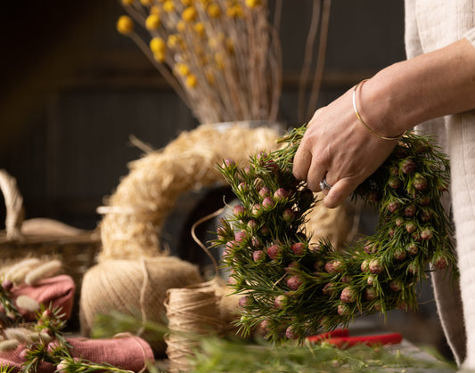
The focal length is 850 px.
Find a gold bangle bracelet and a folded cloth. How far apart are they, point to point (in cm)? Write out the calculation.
Gold bangle bracelet: at (364, 122), depth ~ 76.6 cm
Folded cloth: at (48, 295), depth ~ 98.6 cm
Offset in the image plane ~ 38.0 cm
Depth offset = 98.6 - 76.6 = 22.0 cm
Straight-line distance = sqrt(offset in the image plane**2 + depth offset**2) = sqrt(38.0**2 + 22.0**2) = 43.9 cm
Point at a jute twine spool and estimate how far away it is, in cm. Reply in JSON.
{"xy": [134, 290], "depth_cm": 102.4}
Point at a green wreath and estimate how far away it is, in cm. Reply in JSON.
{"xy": [324, 271], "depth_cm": 80.9}
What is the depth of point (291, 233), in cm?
82.5
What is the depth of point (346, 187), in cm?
79.8
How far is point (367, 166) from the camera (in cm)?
78.6
